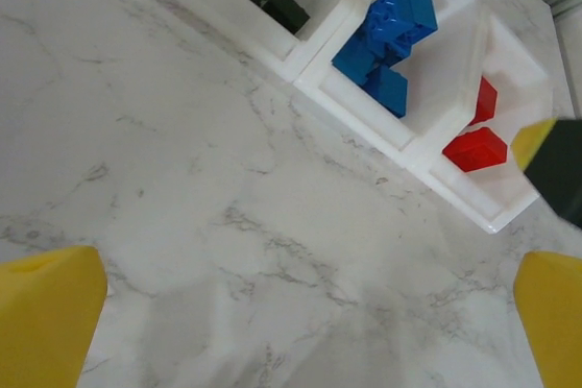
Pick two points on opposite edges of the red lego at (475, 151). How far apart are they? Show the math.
Real span ≈ 3.3 cm
Edge pixels: (470, 133), (480, 168)
Apparent span = √((480 - 470)² + (168 - 133)²) = 36 px
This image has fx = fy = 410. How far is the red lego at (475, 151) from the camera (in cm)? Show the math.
Depth = focal length × real span / apparent span = 410 × 3.3 / 36 = 37.6 cm
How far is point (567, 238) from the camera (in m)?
0.514
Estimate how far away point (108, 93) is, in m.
0.252
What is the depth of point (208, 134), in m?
0.281
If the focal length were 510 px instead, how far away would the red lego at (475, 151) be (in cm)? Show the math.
Depth = focal length × real span / apparent span = 510 × 3.3 / 36 = 46.8 cm
